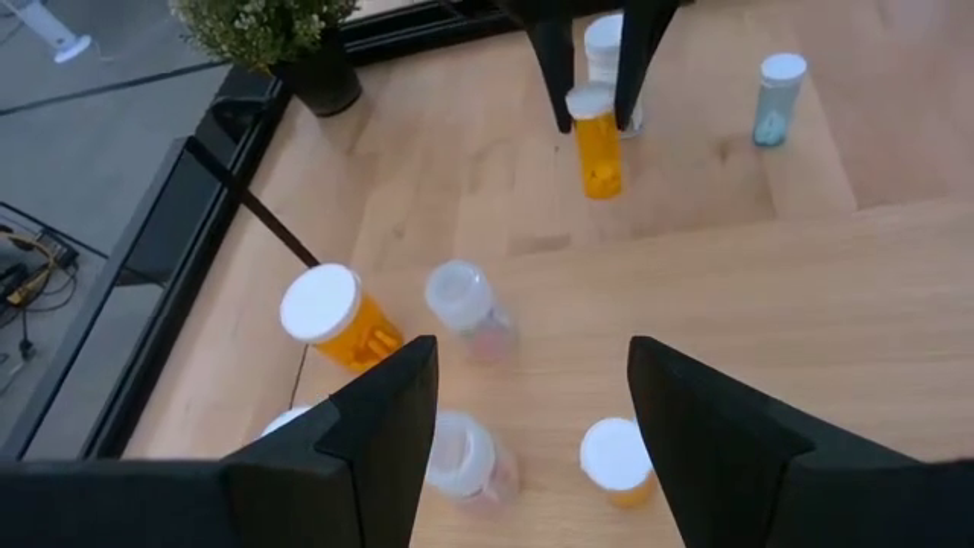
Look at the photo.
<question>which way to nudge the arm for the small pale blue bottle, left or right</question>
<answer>Right.</answer>
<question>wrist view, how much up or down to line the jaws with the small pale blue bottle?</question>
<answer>Up 7.6 cm.</answer>
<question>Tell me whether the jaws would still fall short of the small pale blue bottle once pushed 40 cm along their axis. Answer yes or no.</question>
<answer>No.</answer>
